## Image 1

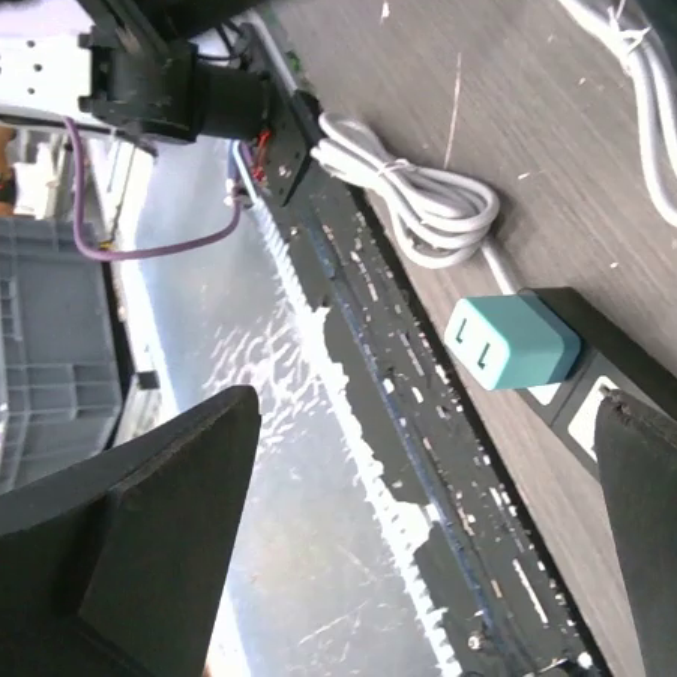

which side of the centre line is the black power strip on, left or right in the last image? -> right
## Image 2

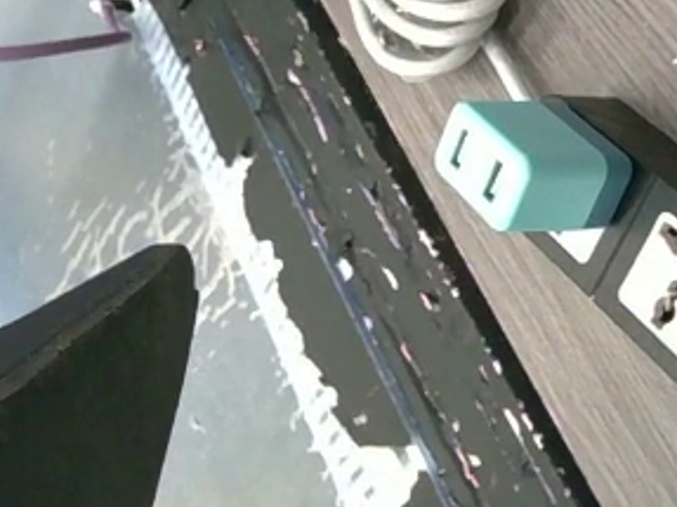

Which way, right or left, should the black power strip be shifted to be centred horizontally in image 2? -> left
